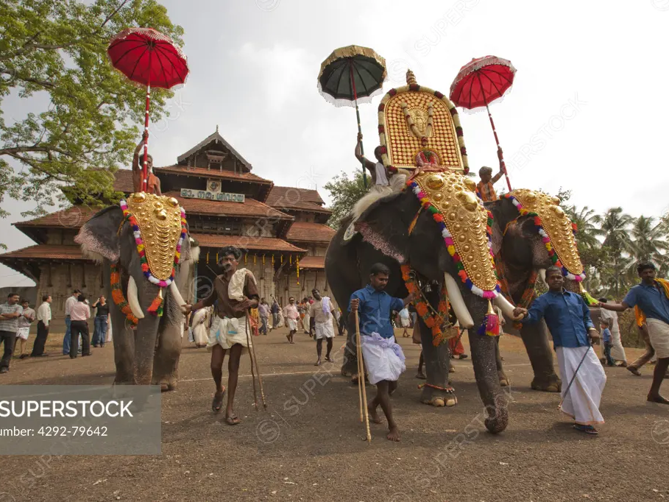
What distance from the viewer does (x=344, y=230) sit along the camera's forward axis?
6.36 m

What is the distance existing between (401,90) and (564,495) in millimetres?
5767

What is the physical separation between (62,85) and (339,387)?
9400mm

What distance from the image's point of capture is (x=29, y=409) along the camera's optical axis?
4.22 metres

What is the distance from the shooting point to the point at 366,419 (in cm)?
336

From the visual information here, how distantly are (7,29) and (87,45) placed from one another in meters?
1.81

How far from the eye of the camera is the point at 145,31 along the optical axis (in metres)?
6.39

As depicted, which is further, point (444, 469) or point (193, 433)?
point (193, 433)

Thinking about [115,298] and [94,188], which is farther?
[94,188]

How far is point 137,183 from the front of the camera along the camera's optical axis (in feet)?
20.7

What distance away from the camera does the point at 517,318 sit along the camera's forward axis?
3695 millimetres

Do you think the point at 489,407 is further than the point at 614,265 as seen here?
No

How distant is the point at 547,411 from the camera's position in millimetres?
4306

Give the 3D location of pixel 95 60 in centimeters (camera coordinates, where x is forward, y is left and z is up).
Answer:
(998, 590, 469)

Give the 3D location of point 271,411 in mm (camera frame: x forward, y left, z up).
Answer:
(4283, 656, -1670)

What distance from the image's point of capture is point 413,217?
4717mm

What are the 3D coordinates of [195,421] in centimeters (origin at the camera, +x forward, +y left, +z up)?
(390, 133, -163)

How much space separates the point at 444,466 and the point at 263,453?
1.33 meters

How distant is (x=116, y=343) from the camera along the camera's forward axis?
5.15 m

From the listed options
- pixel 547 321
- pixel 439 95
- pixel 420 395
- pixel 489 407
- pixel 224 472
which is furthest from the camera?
pixel 439 95

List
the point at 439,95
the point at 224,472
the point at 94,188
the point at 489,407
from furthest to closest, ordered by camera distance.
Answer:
1. the point at 94,188
2. the point at 439,95
3. the point at 489,407
4. the point at 224,472

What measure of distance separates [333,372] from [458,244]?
3703 mm

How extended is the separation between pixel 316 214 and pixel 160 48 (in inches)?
794
